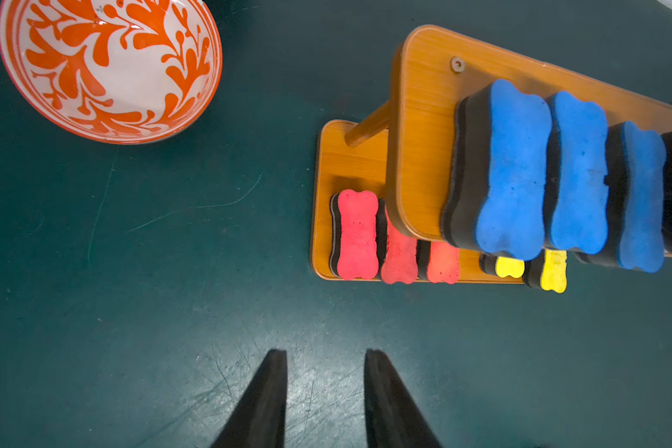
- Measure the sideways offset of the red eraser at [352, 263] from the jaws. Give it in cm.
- 2 cm to the right
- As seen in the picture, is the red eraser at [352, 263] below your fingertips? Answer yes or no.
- no
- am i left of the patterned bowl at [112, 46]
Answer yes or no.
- no
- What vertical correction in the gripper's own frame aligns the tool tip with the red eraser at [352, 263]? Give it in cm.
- 6 cm down
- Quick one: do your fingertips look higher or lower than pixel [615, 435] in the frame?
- higher
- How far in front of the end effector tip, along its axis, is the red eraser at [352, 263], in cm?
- ~13 cm
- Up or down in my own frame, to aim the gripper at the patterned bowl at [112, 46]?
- up
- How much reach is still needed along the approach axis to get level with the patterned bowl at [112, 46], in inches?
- ~7 in
